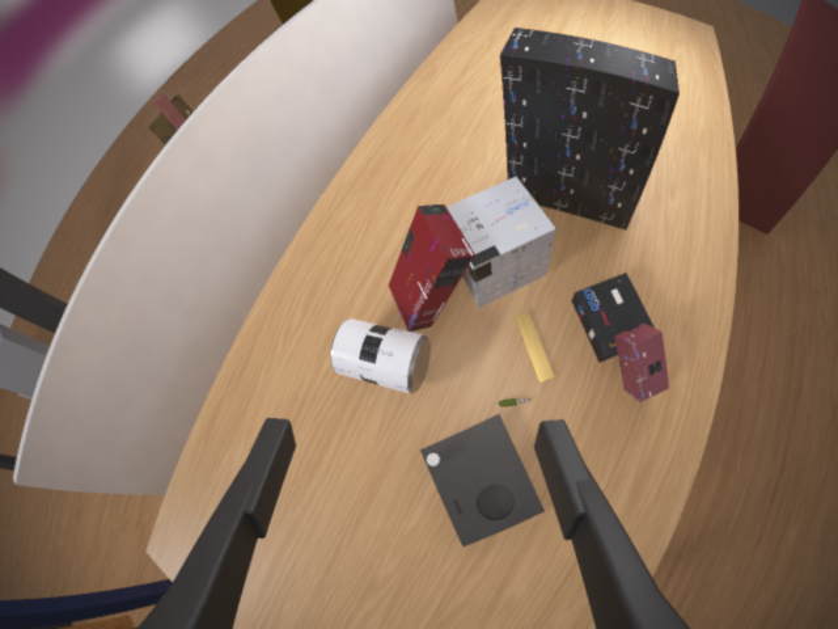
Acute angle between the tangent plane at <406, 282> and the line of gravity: 31°
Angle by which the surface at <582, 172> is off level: 90°
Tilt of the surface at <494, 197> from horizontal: 0°
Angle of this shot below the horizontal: 66°
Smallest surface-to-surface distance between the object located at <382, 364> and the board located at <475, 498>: 6.7 centimetres
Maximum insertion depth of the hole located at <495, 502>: 1.5 centimetres
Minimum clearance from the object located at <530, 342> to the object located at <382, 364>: 11.7 centimetres
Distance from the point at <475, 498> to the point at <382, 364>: 19.3 centimetres
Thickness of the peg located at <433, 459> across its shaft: 1.5 centimetres
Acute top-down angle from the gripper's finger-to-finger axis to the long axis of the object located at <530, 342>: 74°
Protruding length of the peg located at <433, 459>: 2.2 centimetres
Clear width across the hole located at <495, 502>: 4.4 centimetres
